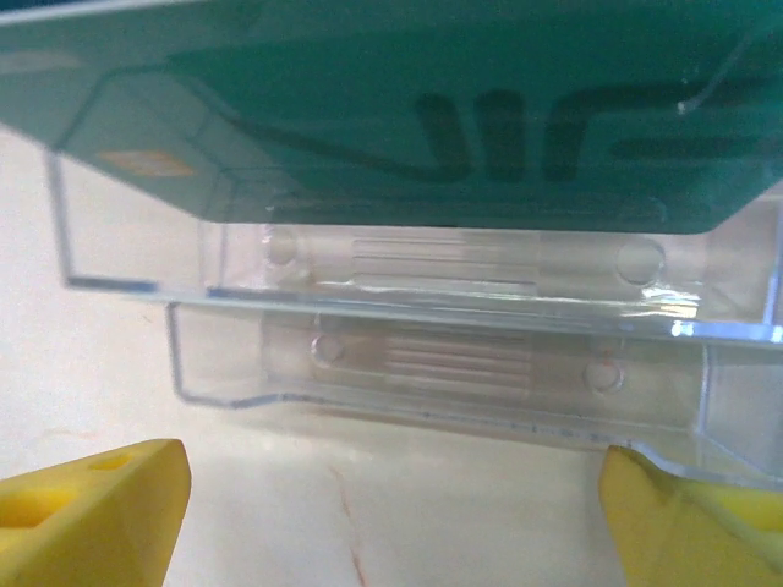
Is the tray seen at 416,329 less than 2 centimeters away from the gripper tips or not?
no
